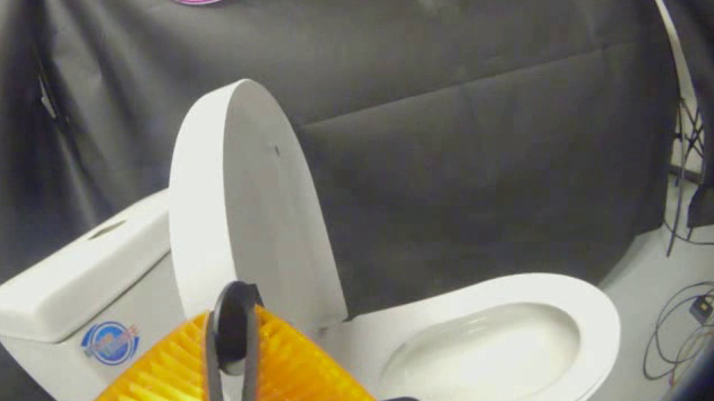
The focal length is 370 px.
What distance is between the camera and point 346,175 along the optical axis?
2.404 ft

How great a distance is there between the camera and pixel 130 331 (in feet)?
0.744

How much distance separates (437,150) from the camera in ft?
2.320

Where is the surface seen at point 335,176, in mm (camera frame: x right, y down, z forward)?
(-42, -53, 735)

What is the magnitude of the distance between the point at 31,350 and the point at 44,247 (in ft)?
1.289

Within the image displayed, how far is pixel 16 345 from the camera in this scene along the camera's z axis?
6.44 inches

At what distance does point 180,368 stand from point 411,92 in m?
0.663

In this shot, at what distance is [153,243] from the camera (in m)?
0.283

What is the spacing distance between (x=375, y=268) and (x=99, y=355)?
26.00 inches

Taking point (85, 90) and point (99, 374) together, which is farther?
point (85, 90)

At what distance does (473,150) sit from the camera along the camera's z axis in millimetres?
703

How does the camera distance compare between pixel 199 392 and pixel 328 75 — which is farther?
pixel 328 75

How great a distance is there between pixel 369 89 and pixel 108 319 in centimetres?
60.4

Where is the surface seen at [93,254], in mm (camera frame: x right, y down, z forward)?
(-194, 52, 226)

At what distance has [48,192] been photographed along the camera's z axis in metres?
0.469

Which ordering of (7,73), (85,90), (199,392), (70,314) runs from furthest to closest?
(85,90) > (7,73) > (70,314) > (199,392)

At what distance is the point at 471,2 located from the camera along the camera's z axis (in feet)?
1.960

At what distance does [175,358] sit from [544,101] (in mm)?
767

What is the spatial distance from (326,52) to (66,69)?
1.689 ft

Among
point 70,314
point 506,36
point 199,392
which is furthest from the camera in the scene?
point 506,36

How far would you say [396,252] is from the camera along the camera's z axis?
0.795 m

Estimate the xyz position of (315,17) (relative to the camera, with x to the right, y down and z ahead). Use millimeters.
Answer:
(-55, -388, 613)

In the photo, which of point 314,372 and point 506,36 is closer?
point 314,372
